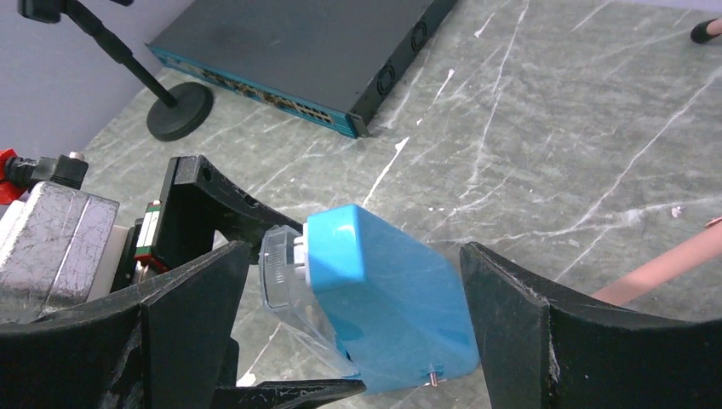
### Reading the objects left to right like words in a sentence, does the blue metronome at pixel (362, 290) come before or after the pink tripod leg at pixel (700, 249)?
Before.

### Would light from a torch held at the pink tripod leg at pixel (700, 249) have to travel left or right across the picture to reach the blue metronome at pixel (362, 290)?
Left.

